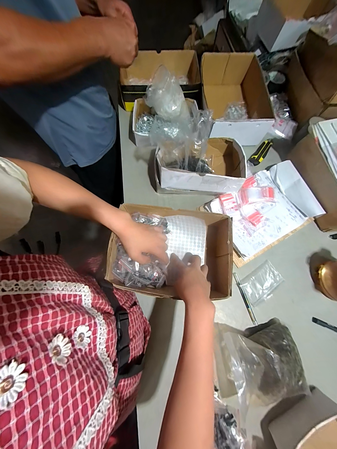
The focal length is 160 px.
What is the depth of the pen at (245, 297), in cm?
44.4
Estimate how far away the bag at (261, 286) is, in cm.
46.3
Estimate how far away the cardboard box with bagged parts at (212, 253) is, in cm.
43.2
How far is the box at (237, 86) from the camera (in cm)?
60.7
